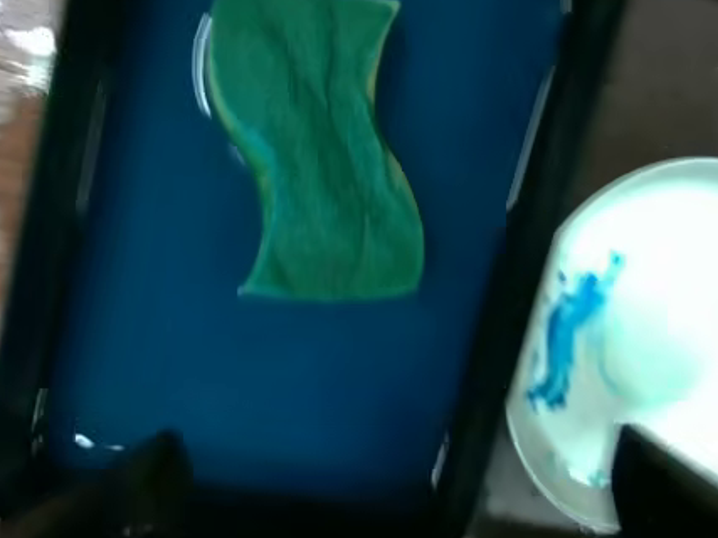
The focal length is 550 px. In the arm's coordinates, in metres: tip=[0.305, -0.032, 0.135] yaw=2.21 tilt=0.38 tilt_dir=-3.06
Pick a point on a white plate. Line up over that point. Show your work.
White plate: pixel (691, 286)
Where the gripper would land: (334, 307)
Offset right in the image ~ 0.183 m
Offset up in the image ~ -0.002 m
Image right, in the arm's axes = (cos(yaw), sin(yaw)) = (cos(2.21), sin(2.21)) = (-0.597, 0.803)
Image up, in the arm's axes = (-sin(yaw), cos(yaw)) = (-0.803, -0.597)
Move = offset right * image right + offset up * image up = 0.183 * (-0.597, 0.803) + (-0.002) * (-0.803, -0.597) = (-0.108, 0.148) m
Goal = tip + move = (0.305, -0.032) + (-0.108, 0.148) = (0.197, 0.116) m
Length of the move = sqrt((-0.108)**2 + 0.148**2) = 0.183 m
Already lined up (within 0.02 m)? 0.183 >= 0.02, so no
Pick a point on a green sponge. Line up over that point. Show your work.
Green sponge: pixel (295, 47)
Where the gripper would land: (334, 307)
Offset right in the image ~ -0.014 m
Offset up in the image ~ 0.094 m
Image right, in the arm's axes = (cos(yaw), sin(yaw)) = (cos(2.21), sin(2.21)) = (-0.597, 0.803)
Image up, in the arm's axes = (-sin(yaw), cos(yaw)) = (-0.803, -0.597)
Move = offset right * image right + offset up * image up = -0.014 * (-0.597, 0.803) + 0.094 * (-0.803, -0.597) = (-0.067, -0.067) m
Goal = tip + move = (0.305, -0.032) + (-0.067, -0.067) = (0.238, -0.099) m
Length of the move = sqrt((-0.067)**2 + (-0.067)**2) = 0.095 m
Already lined up (within 0.02 m)? 0.095 >= 0.02, so no
